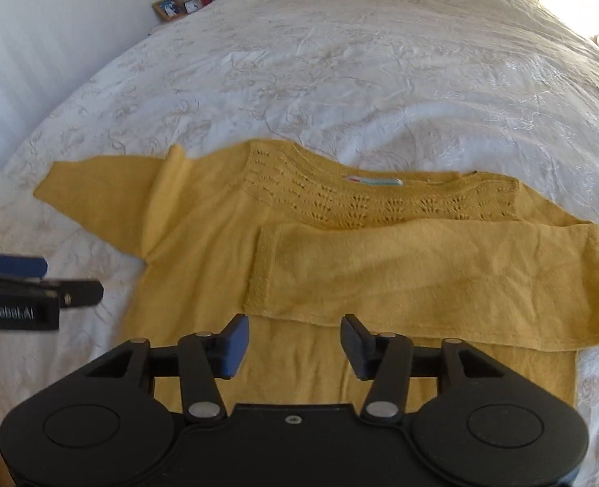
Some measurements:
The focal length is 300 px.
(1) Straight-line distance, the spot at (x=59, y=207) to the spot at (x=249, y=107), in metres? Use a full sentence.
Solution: The real-world distance between the spot at (x=59, y=207) and the spot at (x=249, y=107) is approximately 0.331 m.
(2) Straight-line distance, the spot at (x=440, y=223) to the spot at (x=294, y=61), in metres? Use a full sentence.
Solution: The real-world distance between the spot at (x=440, y=223) and the spot at (x=294, y=61) is approximately 0.410 m.
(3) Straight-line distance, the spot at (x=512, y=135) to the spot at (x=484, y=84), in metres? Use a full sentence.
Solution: The real-world distance between the spot at (x=512, y=135) and the spot at (x=484, y=84) is approximately 0.154 m.
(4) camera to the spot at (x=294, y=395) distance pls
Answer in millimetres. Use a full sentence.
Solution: The spot at (x=294, y=395) is at a depth of 185 mm.
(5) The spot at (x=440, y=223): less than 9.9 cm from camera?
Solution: nope
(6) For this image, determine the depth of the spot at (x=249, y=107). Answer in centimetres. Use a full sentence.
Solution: From the lens, the spot at (x=249, y=107) is about 39.3 cm away.
